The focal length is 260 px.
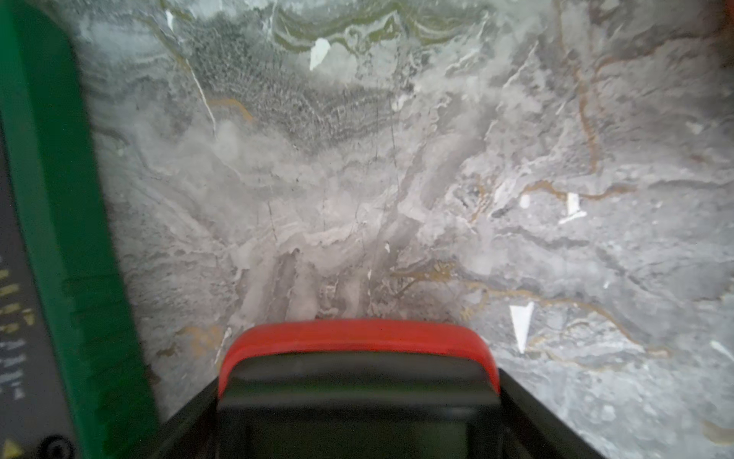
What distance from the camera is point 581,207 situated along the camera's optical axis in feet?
0.34

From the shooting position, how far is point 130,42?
0.335ft

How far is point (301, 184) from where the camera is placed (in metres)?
0.10

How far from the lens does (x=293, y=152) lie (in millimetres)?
102

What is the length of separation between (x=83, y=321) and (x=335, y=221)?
90 millimetres

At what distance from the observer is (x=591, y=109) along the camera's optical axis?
0.10 metres

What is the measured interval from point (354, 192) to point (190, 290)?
0.07 m

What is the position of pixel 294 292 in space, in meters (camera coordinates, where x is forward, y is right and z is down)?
(0.102, -0.026, 0.021)

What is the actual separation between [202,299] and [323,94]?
9.0 cm

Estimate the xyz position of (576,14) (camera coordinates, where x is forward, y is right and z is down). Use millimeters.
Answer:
(104, 87, -83)

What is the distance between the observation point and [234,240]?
10.2cm

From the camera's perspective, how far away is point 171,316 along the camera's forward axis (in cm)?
10.1

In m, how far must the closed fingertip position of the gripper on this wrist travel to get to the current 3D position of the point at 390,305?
0.03

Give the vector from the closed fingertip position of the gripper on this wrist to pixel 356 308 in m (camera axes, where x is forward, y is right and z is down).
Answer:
(0.007, -0.002, -0.023)

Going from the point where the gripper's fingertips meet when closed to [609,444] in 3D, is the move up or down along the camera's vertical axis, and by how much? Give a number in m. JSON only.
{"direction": "down", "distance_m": 0.028}

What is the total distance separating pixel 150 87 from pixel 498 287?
0.516ft

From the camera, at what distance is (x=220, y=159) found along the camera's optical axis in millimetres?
102

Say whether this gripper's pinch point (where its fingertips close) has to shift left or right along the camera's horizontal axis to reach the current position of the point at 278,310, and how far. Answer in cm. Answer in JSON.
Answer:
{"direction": "left", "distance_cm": 3.2}

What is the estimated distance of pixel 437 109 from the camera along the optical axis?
10.3cm

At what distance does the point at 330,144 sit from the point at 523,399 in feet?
0.34

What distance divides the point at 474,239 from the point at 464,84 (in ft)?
0.19

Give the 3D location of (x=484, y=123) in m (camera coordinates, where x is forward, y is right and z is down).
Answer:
(0.103, 0.050, -0.042)
